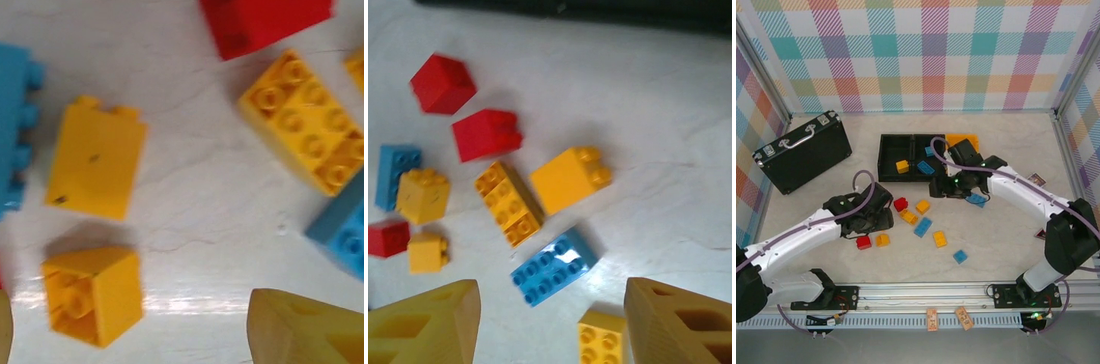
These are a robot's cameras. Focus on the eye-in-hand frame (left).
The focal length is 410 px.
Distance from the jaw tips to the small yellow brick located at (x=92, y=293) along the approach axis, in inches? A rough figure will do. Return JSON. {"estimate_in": 2}
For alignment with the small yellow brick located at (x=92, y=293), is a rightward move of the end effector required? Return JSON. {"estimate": false}
